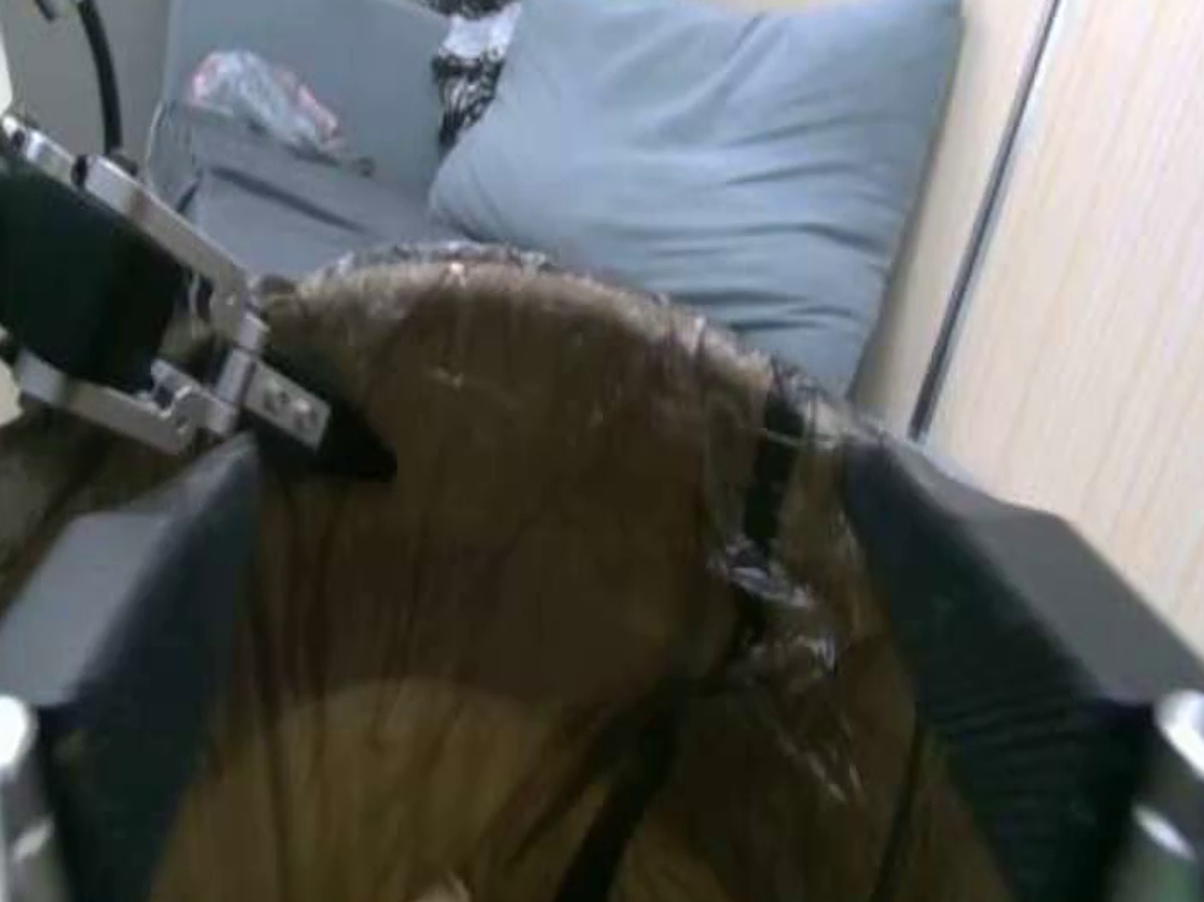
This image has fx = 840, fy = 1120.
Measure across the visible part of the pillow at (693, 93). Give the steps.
Actual size ≈ 60.1 cm
Edges: (521, 19), (917, 189)
Apparent size = √((917 - 521)² + (189 - 19)²) = 431 px
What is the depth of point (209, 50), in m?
1.555
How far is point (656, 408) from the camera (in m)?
0.220
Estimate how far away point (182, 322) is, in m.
0.205
